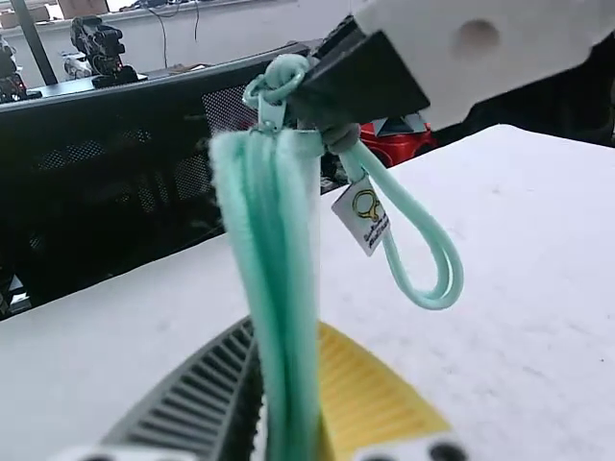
- Looking at this photo, what's the depth of pixel (x=497, y=428)? I need it in centimeters.
- 26.6 centimetres
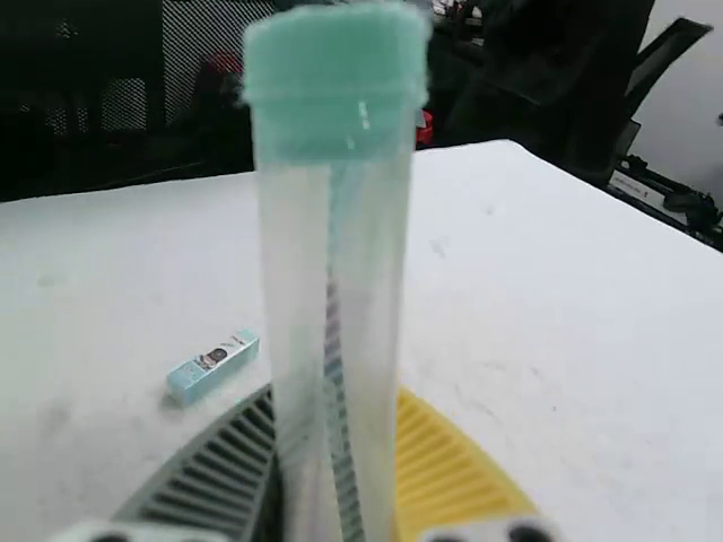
- Looking at this photo, what's the depth of pixel (x=583, y=218)? I need it in centimeters.
- 55.9 centimetres
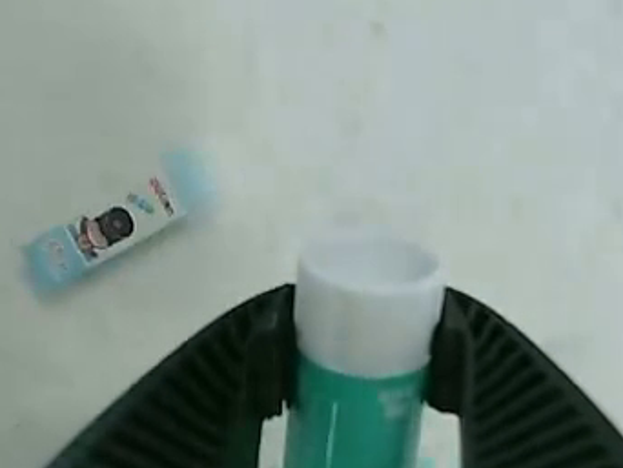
- Looking at this photo, what's the depth of the white cap at (x=365, y=297)? I need it in centimeters.
- 11.4 centimetres
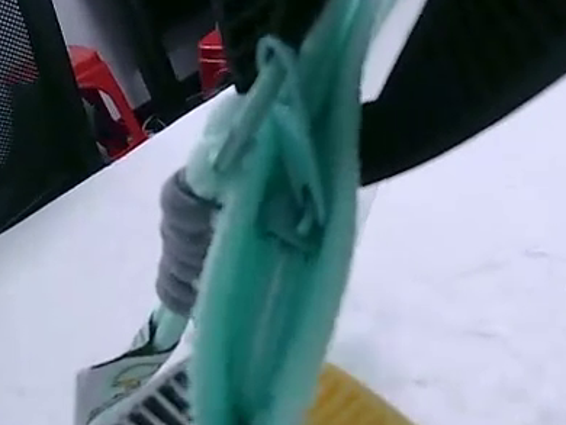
- Looking at this photo, what's the depth of pixel (x=32, y=354)? I need it in centimeters.
- 37.2 centimetres
